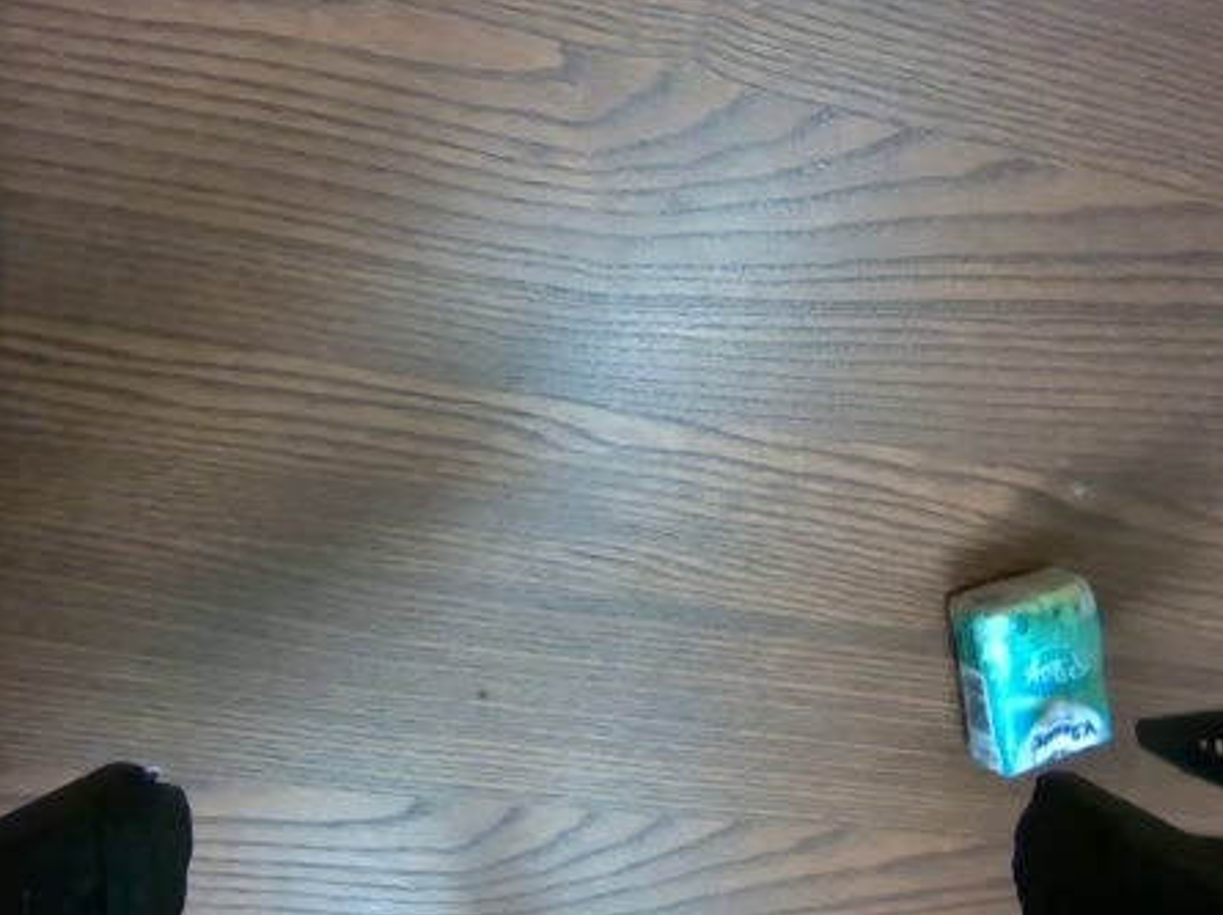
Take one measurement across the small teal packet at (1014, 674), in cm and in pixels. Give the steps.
Physical size ≈ 5.5 cm
Edge pixels: (960, 683), (1101, 662)
Apparent size = √((1101 − 960)² + (683 − 662)²) = 143 px
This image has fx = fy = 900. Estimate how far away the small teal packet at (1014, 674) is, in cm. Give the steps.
Distance from the camera = focal length × physical size / apparent size = 900 × 5.5 / 143 = 34.6 cm
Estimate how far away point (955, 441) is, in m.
0.357
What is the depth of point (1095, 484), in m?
0.371
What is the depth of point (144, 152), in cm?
29.3
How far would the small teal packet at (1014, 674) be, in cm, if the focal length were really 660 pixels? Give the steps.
Distance from the camera = focal length × physical size / apparent size = 660 × 5.5 / 143 = 25.4 cm
